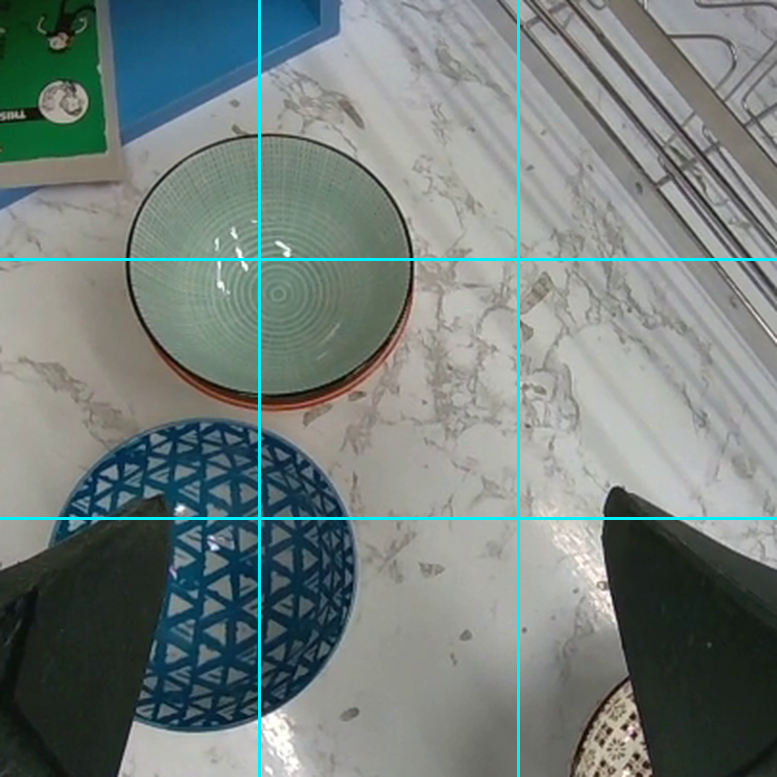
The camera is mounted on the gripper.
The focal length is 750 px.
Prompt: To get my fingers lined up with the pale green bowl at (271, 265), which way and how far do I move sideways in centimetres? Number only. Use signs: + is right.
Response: -5.3

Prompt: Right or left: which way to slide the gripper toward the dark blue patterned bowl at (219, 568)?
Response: left

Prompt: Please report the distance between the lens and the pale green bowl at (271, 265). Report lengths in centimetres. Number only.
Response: 34.3

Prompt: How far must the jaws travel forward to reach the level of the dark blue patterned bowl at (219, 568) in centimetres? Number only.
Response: 8.0

